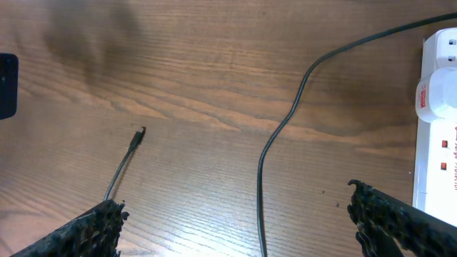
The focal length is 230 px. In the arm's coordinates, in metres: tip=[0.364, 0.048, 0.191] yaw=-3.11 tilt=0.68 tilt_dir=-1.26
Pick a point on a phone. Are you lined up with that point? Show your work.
Phone: pixel (11, 86)
Where the gripper would land if it went straight down: (261, 190)
Gap right in the image ≈ -0.278 m
Gap up in the image ≈ 0.115 m
Image right, in the arm's axes = (cos(yaw), sin(yaw)) = (cos(-3.11), sin(-3.11)) = (-1.000, -0.032)
Image up, in the arm's axes = (-sin(yaw), cos(yaw)) = (0.032, -1.000)
Move = gap right × image right + gap up × image up = -0.278 × (-1.000, -0.032) + 0.115 × (0.032, -1.000) = (0.282, -0.106) m
Goal = tip + move = (0.364, 0.048) + (0.282, -0.106) = (0.646, -0.058) m
Length of the move = √(0.282² + (-0.106)²) = 0.301 m
Lined up (within 0.02 m)? 0.301 ≥ 0.02, so no
